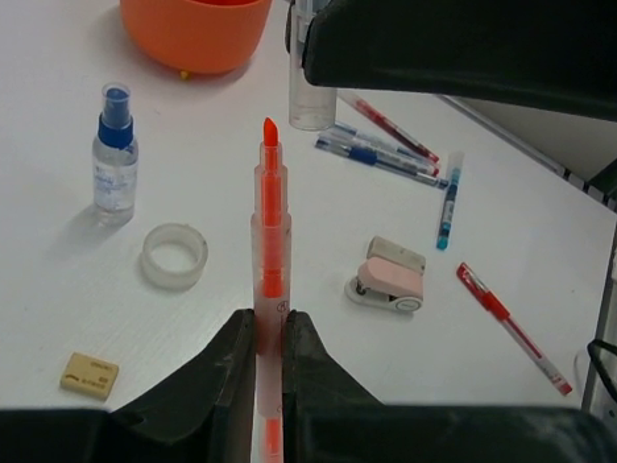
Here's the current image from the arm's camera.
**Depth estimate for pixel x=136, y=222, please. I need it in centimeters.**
41.9cm.

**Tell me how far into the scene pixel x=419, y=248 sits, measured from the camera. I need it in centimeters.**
50.1cm.

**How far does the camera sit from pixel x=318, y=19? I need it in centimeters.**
9.2cm.

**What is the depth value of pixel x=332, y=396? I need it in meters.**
0.084m.

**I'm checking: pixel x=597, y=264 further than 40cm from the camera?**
Yes.

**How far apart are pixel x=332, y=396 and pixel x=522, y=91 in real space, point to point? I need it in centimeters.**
7.1cm.

